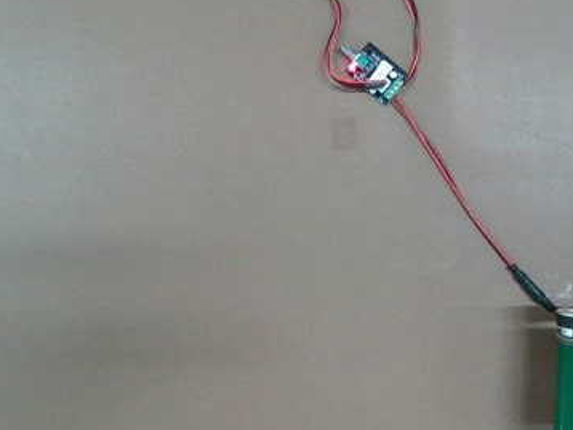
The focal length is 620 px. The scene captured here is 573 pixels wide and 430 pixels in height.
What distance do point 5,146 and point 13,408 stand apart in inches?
9.93

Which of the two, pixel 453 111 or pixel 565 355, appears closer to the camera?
pixel 565 355

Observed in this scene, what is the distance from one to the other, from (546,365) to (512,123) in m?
0.23

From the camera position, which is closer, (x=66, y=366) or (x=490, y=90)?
(x=490, y=90)

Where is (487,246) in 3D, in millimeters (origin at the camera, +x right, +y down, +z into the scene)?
(190, 30, 573)

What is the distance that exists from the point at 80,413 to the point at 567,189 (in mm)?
512

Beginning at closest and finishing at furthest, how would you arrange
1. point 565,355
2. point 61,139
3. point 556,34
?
point 565,355, point 556,34, point 61,139

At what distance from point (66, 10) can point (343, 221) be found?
0.32m

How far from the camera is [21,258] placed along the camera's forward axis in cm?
60.2

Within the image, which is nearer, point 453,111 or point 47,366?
point 453,111

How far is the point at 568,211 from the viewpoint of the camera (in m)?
0.56

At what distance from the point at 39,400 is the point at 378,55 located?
460 millimetres

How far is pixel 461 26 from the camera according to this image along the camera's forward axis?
55.9 cm

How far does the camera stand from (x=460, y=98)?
1.850ft

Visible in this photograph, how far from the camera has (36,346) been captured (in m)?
0.61

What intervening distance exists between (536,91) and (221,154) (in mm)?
297

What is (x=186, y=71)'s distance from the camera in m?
0.58

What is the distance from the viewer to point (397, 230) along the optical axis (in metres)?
0.58

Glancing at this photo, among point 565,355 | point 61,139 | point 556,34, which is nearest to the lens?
point 565,355

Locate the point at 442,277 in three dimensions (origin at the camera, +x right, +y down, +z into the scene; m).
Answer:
(0.148, 0.059, 0.578)

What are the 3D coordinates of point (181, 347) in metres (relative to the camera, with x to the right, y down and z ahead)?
(-0.099, 0.127, 0.599)

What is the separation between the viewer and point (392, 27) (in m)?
0.56

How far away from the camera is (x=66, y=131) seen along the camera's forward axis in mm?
590
